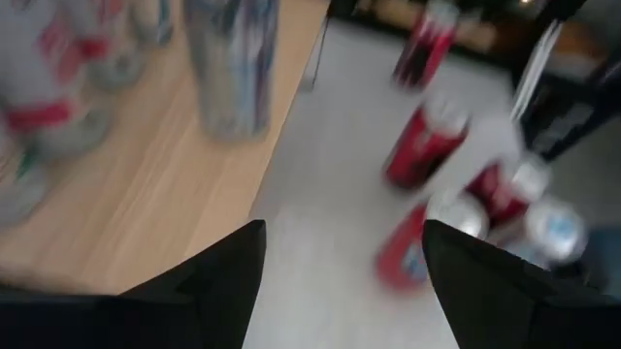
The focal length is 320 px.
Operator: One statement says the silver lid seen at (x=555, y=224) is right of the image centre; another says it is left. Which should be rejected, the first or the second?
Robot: the second
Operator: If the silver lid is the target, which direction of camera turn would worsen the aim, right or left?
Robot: left
